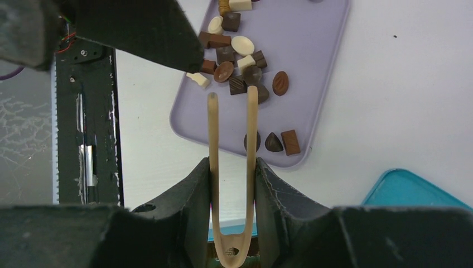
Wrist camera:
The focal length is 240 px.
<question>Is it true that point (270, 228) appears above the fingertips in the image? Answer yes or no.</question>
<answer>no</answer>
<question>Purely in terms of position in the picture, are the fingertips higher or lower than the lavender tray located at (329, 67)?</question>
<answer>lower</answer>
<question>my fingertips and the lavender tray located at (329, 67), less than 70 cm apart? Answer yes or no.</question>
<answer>yes</answer>
